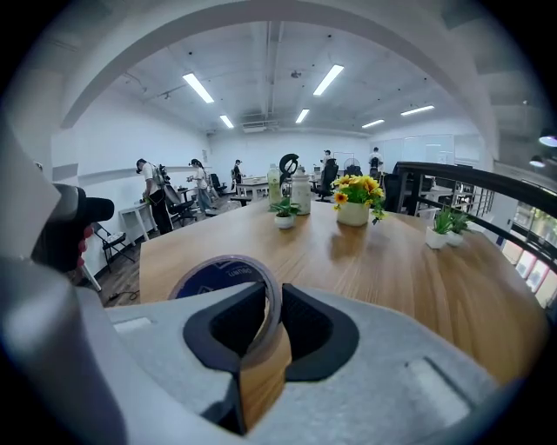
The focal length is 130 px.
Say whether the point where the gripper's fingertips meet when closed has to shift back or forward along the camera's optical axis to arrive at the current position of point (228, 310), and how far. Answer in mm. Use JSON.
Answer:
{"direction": "back", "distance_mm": 44}

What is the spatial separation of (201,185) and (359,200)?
172.99 inches

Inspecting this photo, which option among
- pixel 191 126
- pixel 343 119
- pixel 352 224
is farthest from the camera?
pixel 343 119

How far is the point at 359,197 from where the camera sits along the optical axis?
1.178 ft

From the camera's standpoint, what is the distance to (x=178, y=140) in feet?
10.786

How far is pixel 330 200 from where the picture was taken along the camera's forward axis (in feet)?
11.345

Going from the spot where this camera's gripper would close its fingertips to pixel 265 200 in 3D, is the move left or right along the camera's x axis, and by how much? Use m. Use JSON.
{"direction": "left", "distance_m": 0.051}

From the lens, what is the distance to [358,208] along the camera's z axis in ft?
1.233

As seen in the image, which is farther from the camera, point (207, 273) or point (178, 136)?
point (178, 136)

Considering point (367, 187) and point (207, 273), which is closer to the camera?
point (207, 273)

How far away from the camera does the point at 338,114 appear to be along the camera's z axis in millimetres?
4176

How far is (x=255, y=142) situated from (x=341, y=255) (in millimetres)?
6108

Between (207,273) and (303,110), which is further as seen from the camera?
(303,110)

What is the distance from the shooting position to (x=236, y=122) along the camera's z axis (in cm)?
452.3

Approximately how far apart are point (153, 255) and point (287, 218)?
1.433 ft

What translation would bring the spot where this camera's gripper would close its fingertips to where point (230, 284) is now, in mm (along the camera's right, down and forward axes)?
(-40, 13, 19)

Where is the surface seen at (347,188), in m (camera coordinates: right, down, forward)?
(0.219, -0.100, 0.362)

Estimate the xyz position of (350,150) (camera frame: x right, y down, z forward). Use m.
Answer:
(3.370, -3.161, 5.021)

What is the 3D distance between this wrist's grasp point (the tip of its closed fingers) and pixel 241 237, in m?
0.302

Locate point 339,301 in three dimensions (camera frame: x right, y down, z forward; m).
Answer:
(0.040, 0.049, 0.069)

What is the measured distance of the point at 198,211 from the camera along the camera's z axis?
3.826 metres

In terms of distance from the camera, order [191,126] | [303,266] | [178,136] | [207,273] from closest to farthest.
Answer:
[207,273] → [303,266] → [178,136] → [191,126]

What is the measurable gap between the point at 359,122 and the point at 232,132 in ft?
18.170

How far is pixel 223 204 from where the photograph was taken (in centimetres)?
414.9

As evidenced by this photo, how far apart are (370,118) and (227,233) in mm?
6836

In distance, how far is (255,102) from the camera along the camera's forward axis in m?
3.552

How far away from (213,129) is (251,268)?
6555 millimetres
